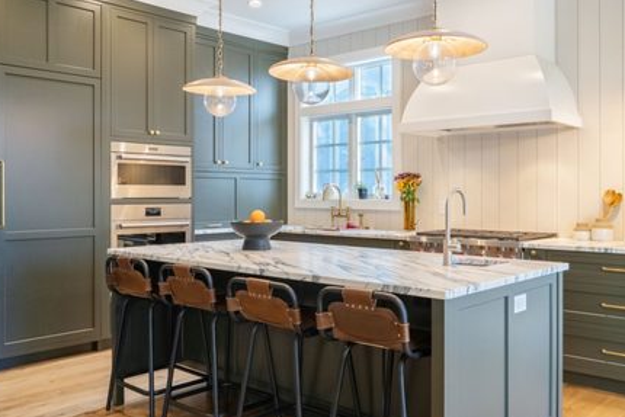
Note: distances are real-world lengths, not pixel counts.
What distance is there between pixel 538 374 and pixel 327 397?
1.04m

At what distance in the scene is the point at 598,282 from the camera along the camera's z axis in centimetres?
370

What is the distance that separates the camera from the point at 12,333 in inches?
163

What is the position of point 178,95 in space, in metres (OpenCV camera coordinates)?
(-1.17, -0.99, 5.06)

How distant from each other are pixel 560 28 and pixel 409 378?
3185 millimetres

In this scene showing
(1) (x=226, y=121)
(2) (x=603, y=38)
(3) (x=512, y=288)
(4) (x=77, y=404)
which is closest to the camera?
(3) (x=512, y=288)

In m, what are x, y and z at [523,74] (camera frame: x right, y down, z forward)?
(1.52, -0.96, 4.14)

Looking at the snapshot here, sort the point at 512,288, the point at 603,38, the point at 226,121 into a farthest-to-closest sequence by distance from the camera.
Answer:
the point at 226,121 > the point at 603,38 > the point at 512,288

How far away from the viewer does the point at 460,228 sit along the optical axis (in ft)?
16.1

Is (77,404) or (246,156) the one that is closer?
(77,404)

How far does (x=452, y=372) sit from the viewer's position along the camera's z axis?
2.10 meters

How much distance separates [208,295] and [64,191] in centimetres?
210

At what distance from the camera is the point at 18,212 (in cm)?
414

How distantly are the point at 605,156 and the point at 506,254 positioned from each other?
3.58 ft

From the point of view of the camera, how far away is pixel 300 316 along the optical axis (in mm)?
2493

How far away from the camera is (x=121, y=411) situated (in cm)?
340

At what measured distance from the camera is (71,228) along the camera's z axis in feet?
14.4

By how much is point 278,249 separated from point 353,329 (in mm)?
1388

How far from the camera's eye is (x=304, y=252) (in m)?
3.40

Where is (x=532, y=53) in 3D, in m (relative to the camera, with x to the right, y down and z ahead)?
(1.61, -1.14, 4.20)

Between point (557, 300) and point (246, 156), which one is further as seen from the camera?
point (246, 156)

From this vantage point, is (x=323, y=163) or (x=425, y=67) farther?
(x=323, y=163)

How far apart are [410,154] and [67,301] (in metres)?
3.14
